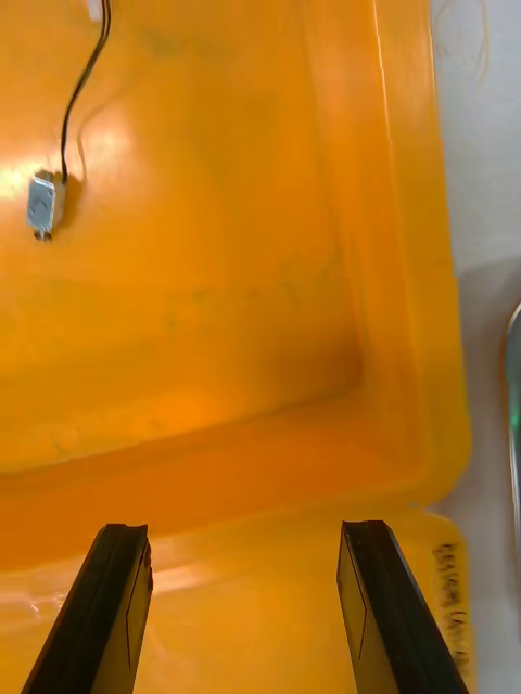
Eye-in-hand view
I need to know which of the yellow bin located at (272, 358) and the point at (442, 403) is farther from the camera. the yellow bin located at (272, 358)
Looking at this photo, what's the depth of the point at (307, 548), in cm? ~16.7 centimeters
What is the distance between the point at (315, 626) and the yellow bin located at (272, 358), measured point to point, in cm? ~19.2 centimeters
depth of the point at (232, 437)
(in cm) ~21.3 centimeters
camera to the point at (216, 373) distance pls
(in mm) ~211 millimeters
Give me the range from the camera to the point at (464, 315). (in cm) ~21.0 centimeters
